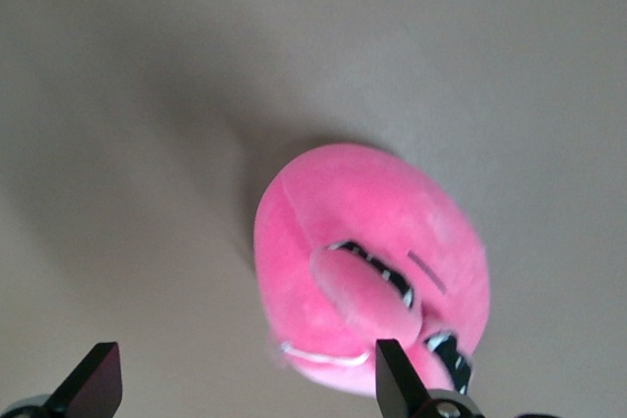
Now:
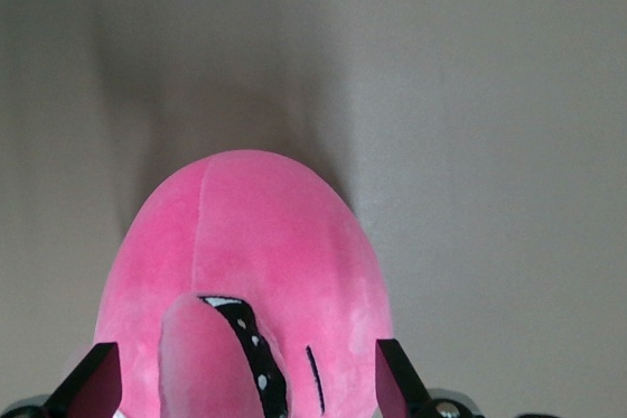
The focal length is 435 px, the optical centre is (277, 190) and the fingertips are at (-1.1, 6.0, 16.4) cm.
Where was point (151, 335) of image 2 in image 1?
[307, 295]
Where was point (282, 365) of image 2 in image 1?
[398, 268]
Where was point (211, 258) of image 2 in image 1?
[316, 229]
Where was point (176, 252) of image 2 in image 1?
[294, 239]
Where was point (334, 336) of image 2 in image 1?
[423, 238]
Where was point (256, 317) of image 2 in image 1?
[365, 247]
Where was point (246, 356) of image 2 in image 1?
[367, 264]
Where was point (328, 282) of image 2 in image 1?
[399, 206]
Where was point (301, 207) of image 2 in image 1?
[355, 170]
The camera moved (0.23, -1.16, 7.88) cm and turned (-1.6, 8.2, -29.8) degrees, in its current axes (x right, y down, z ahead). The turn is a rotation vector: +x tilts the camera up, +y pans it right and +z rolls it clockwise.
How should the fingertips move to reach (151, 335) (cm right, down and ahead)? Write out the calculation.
Same point in image 1: (307, 295)
Lens distortion: small
Without the rotation = (307, 295) rotated by (1.6, -8.2, 29.8) degrees = (194, 269)
Parallax in y = 269 - 335 = -66 px
Pixels from centre = 269 - 190 = 79 px
Depth = (focal length * move down - pixels from centre * move ahead) / parallax = (435 * (-1.16) - 79 * 7.88) / (-66) = (-504.6 - 622.52) / (-66) = -1127.12 / (-66) = 17.1 cm
Right of the camera = (x - centre x) * depth / focal length = (151 - 277) * 17.1 / 435 = -5.0 cm
Down from the camera = (y - centre y) * depth / focal length = (335 - 190) * 17.1 / 435 = 5.7 cm
Offset = (right, down, depth) - fingertips = (-5.0, 5.7, 17.1) - (-1.1, 6.0, 16.4) = (-3.9, -0.3, 0.7) cm
Between the fingers? maybe
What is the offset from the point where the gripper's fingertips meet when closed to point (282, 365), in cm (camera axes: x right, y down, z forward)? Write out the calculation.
Same point in image 1: (398, 268)
Lens distortion: small
Without the rotation = (398, 268) rotated by (1.6, -8.2, 29.8) degrees = (286, 287)
Parallax in y = 287 - 365 = -78 px
Pixels from centre = 287 - 190 = 97 px
Depth = (focal length * move down - pixels from centre * move ahead) / parallax = (435 * (-1.16) - 97 * 7.88) / (-78) = (-504.6 - 764.36) / (-78) = -1268.96 / (-78) = 16.3 cm
Right of the camera = (x - centre x) * depth / focal length = (282 - 277) * 16.3 / 435 = 0.2 cm
Down from the camera = (y - centre y) * depth / focal length = (365 - 190) * 16.3 / 435 = 6.6 cm
Offset = (right, down, depth) - fingertips = (0.2, 6.6, 16.3) - (-1.1, 6.0, 16.4) = (1.3, 0.6, -0.1) cm
Between the fingers? yes
